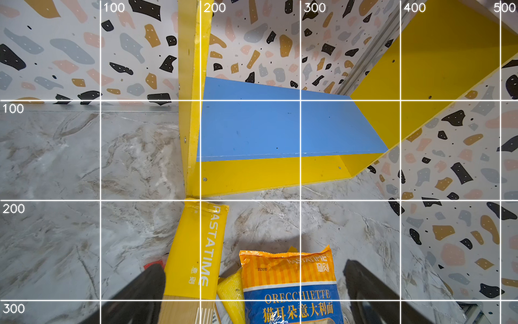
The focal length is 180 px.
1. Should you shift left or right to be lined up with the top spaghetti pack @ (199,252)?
Going by the photo, left.
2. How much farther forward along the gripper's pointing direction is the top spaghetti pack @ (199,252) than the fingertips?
That'd be 0.156 m.
